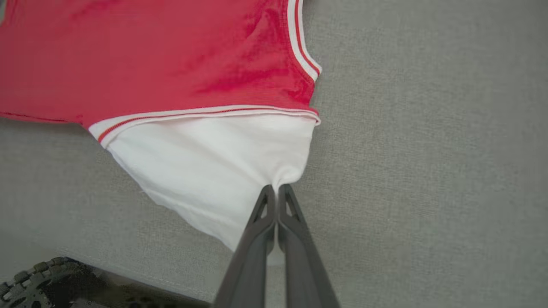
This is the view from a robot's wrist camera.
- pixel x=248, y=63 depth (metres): 0.171
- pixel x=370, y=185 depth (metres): 0.177
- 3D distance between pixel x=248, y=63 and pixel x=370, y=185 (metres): 0.143
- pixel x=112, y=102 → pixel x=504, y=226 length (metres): 0.346
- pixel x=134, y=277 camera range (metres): 0.180
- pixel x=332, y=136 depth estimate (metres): 0.189
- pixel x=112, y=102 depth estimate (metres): 0.181
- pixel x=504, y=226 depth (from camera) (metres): 0.162
